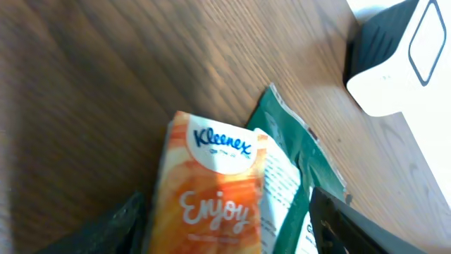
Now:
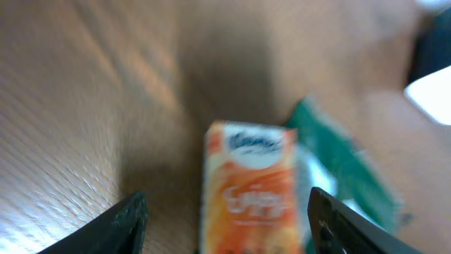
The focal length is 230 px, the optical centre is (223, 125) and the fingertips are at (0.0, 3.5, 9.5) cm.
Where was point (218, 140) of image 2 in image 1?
[181, 133]
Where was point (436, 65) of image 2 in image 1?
[367, 65]
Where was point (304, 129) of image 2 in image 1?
[270, 117]
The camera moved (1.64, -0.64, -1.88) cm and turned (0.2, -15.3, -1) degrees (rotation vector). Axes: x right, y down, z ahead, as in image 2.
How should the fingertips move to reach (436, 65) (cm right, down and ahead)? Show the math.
Same point in image 1: (367, 65)
Lens distortion: small
Without the rotation = (367, 65) rotated by (-0.2, 15.3, 1) degrees = (474, 55)
Disparity in x = 474 - 436 = 38 px
Pixels from centre = 474 - 223 = 251 px
Depth = (focal length * move right - pixels from centre * move ahead) / disparity = (230 * 1.64 - 251 * (-1.88)) / 38 = (377.2 - (-471.88)) / 38 = 849.08 / 38 = 22.3 cm
Right of the camera ≈ 21.0 cm
Down from the camera ≈ -5.9 cm
Offset = (right, down, depth) - fingertips = (21.0, -5.9, 22.3) - (0.0, 3.5, 9.5) = (21.0, -9.4, 12.8) cm
Is that point where the fingertips would close? no
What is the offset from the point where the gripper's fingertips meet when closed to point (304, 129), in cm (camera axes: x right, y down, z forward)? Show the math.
Same point in image 1: (270, 117)
Lens distortion: small
Without the rotation = (270, 117) rotated by (-0.2, 15.3, 1) degrees = (340, 119)
Disparity in x = 340 - 304 = 36 px
Pixels from centre = 340 - 223 = 117 px
Depth = (focal length * move right - pixels from centre * move ahead) / disparity = (230 * 1.64 - 117 * (-1.88)) / 36 = (377.2 - (-219.96)) / 36 = 597.16 / 36 = 16.6 cm
Right of the camera = (x - centre x) * depth / focal length = (304 - 223) * 16.6 / 230 = 5.8 cm
Down from the camera = (y - centre y) * depth / focal length = (129 - 125) * 16.6 / 230 = 0.3 cm
Offset = (right, down, depth) - fingertips = (5.8, 0.3, 16.6) - (0.0, 3.5, 9.5) = (5.8, -3.2, 7.1) cm
Is that point where the fingertips would close? no
